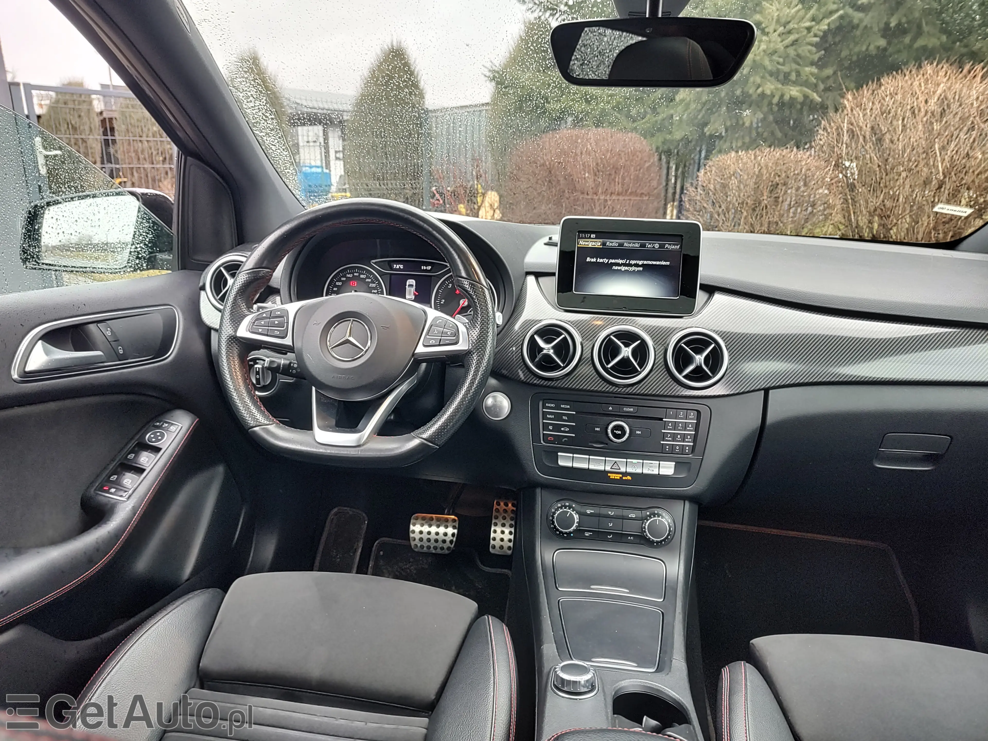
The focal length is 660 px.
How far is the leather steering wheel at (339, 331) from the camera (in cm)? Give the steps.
Opposite edges: (217, 331), (495, 331)
Actual size ≈ 36.8 cm
Size in the image = 495 - 217 = 278 px
Distance = focal length × actual size / size in the image = 660 × 36.8 / 278 = 87.4 cm
